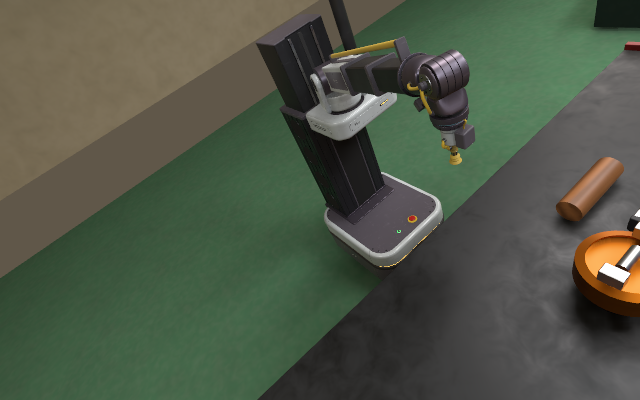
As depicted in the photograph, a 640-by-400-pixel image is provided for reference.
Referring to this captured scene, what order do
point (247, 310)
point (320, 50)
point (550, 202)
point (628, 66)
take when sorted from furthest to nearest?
point (247, 310) → point (320, 50) → point (628, 66) → point (550, 202)

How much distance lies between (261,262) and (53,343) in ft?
5.34

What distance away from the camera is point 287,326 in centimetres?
188.7

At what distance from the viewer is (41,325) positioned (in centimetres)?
267.8

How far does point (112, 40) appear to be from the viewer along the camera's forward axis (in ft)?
16.95

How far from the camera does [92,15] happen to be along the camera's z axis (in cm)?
493.0

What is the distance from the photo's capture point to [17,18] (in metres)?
4.52

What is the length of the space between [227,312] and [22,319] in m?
2.00

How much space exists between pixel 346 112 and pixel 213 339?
1.48 m

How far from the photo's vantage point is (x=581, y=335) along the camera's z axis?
25.07 inches

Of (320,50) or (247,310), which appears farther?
(247,310)

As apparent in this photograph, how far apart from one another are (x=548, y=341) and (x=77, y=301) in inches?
124.03

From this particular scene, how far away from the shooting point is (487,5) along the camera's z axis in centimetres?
382.6

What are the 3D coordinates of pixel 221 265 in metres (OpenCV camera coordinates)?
(-0.679, 0.452, 2.420)

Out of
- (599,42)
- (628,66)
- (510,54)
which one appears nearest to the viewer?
(628,66)

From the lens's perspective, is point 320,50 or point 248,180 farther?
point 248,180

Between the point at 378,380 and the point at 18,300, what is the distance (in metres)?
3.64

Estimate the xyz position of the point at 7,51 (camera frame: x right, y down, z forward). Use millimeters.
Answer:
(-4088, -1943, 4590)

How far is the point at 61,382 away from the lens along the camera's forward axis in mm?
2192

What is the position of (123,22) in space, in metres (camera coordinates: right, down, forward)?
(-2.888, -2.609, 5.157)

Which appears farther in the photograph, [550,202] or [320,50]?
[320,50]

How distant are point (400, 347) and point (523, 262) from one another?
329 millimetres

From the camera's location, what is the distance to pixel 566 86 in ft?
7.99
